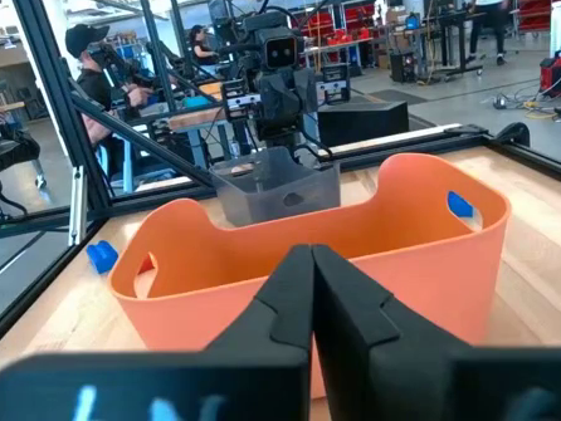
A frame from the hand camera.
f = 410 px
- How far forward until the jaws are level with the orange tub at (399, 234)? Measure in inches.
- 10.7 inches.
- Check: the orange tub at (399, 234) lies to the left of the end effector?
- Nope.
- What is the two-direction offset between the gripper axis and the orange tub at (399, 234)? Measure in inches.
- Right: 4.4 inches; down: 5.1 inches.
